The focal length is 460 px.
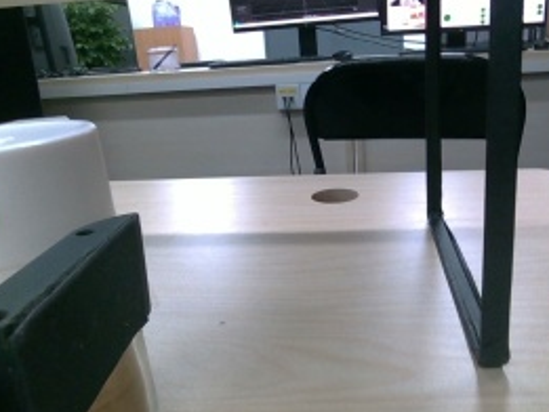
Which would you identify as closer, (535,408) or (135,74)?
(535,408)

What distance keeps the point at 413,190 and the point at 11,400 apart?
0.449 metres

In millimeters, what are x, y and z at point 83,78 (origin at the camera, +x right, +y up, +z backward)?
(-666, 448, -1662)

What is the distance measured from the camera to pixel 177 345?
259 millimetres

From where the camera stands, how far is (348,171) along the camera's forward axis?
1589 mm

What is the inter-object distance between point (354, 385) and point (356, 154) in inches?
54.71

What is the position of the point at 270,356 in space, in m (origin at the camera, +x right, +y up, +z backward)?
(-0.002, -0.078, -0.239)

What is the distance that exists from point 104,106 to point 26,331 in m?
1.767

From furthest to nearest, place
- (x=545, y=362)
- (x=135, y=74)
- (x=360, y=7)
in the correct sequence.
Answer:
(x=360, y=7), (x=135, y=74), (x=545, y=362)

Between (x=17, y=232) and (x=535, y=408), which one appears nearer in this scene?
(x=17, y=232)

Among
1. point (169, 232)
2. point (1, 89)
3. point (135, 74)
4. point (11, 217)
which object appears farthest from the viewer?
point (135, 74)

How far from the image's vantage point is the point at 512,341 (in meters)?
0.225

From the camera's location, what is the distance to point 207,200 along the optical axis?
19.87 inches

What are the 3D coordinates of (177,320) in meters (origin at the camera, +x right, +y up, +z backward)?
(-0.058, -0.069, -0.284)

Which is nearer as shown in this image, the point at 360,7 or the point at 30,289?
the point at 30,289

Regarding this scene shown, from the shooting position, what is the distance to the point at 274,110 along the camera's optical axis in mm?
1575

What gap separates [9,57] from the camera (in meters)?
1.370

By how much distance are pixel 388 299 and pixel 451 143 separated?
50.65 inches

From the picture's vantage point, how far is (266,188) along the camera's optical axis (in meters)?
0.530

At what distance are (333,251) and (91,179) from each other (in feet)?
0.753

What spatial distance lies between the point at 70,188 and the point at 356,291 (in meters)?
0.197

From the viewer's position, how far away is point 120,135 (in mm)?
1715

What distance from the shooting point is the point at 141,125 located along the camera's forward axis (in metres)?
1.687
